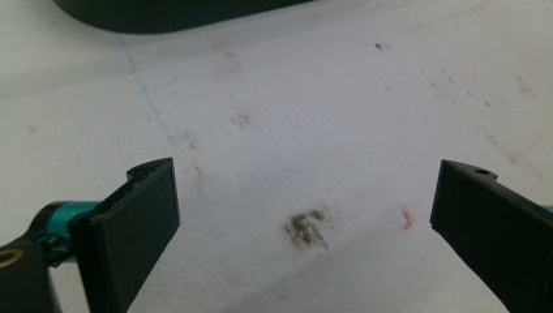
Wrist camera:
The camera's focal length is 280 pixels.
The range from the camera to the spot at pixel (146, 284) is 0.122m.
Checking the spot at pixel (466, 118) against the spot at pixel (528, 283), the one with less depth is the spot at pixel (528, 283).
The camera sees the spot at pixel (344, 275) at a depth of 0.134m.
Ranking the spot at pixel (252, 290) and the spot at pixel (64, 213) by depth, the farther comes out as the spot at pixel (252, 290).
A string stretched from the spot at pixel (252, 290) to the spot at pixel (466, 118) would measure 0.181m.
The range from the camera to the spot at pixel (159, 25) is 0.193m.
